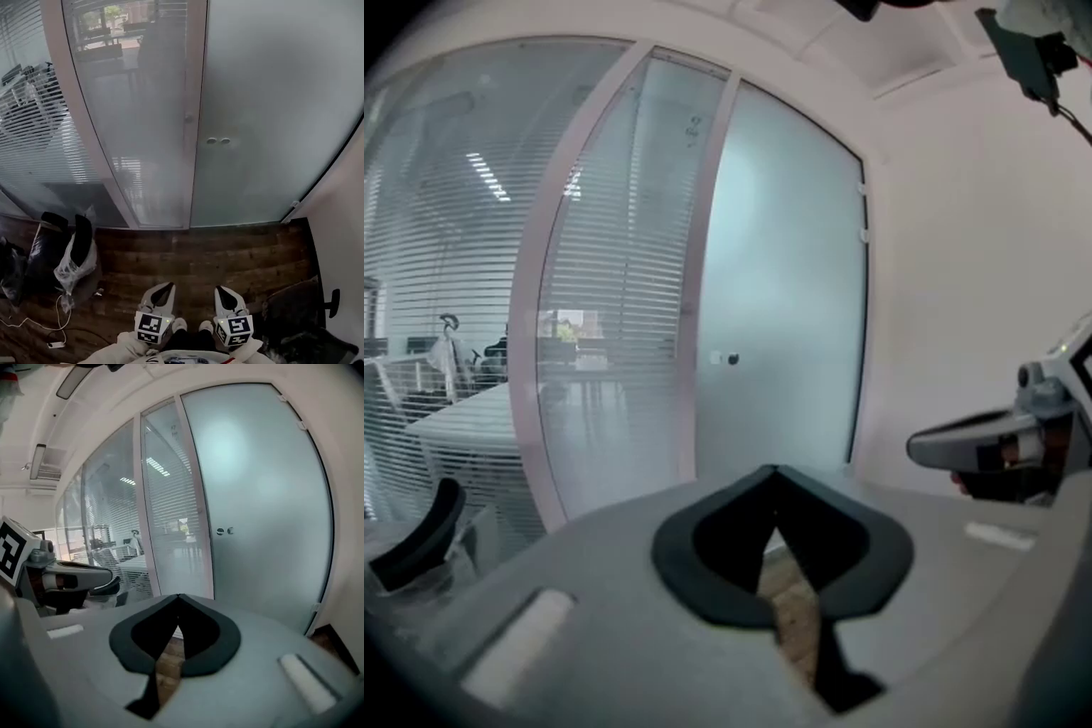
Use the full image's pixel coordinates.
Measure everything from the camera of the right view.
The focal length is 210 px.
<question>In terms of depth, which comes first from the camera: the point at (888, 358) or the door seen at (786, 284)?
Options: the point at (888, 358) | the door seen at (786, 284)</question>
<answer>the door seen at (786, 284)</answer>
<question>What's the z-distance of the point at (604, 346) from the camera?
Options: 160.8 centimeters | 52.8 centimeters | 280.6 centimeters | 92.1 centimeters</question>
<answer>52.8 centimeters</answer>
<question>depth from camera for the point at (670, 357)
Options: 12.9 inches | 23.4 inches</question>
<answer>23.4 inches</answer>
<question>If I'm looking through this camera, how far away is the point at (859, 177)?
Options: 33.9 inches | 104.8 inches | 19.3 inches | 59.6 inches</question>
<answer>33.9 inches</answer>
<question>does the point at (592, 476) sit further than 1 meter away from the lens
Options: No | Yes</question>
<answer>No</answer>
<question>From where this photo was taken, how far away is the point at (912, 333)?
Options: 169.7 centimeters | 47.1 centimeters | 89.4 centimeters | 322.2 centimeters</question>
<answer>89.4 centimeters</answer>
